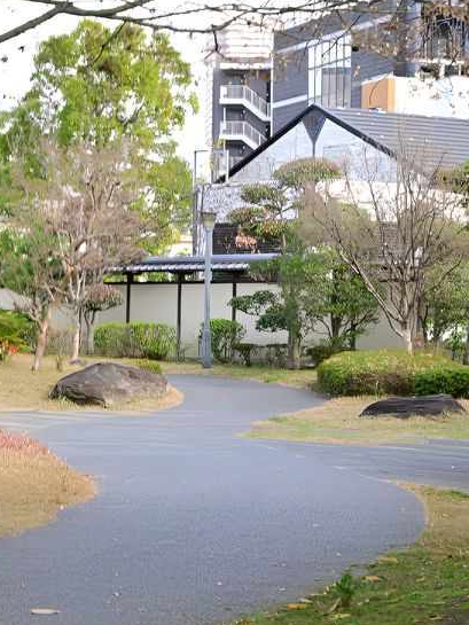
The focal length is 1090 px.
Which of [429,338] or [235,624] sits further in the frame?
[429,338]

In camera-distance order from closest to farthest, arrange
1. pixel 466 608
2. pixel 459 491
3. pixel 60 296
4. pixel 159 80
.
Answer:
pixel 466 608, pixel 459 491, pixel 60 296, pixel 159 80

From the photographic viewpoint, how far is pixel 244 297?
30347 mm

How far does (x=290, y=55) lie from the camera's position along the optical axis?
634 cm

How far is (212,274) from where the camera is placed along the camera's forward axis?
3323 centimetres

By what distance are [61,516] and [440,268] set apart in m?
16.3

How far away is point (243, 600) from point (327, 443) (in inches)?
321

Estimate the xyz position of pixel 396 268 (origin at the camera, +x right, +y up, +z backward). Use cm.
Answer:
(339, 92, -2288)

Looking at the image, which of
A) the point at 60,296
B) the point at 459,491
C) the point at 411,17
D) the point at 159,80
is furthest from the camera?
the point at 159,80

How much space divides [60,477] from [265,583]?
13.2 ft

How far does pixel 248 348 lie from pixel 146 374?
1019 cm

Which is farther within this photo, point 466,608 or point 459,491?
point 459,491

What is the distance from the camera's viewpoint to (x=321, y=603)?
5.73 meters

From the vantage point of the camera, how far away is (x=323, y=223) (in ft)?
79.0

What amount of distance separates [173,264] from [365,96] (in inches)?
559

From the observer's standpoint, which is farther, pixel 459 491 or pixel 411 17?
pixel 459 491

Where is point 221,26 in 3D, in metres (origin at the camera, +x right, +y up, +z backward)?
(-0.07, 1.60, -6.03)

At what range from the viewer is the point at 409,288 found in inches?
900

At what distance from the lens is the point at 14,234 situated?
25.5 metres

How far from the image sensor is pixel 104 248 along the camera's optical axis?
85.3ft

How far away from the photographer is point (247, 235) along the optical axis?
35.7 meters

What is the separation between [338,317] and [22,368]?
8.45m

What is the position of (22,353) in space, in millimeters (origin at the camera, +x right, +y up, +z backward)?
(-5602, -1086, -28905)
